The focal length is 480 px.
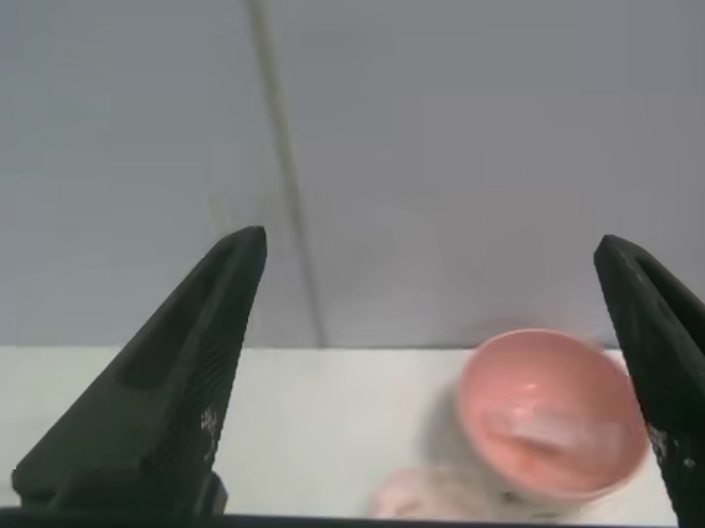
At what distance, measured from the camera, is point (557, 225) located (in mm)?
385

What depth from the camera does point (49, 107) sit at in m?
0.348

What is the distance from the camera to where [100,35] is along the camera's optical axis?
31.2 cm

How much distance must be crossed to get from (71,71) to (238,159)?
11.8 cm

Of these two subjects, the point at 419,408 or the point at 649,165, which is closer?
the point at 649,165

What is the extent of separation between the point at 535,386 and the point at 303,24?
34.5 cm

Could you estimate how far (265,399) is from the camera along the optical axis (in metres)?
0.475

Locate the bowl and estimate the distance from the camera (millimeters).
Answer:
(494, 396), 413 millimeters

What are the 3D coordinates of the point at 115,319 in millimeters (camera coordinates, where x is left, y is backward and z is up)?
(239, -501, -56)

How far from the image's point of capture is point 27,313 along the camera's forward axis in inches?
19.78

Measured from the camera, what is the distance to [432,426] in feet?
1.429

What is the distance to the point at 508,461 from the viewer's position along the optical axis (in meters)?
0.380

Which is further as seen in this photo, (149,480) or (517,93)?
(517,93)

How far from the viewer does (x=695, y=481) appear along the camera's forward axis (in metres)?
0.077

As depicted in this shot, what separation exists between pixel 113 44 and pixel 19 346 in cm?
39.1

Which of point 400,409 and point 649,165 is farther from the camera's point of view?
point 400,409

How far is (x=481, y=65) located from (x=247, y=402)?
0.366m

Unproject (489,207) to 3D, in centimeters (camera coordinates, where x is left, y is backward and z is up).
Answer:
(-11.1, -37.6, 4.5)
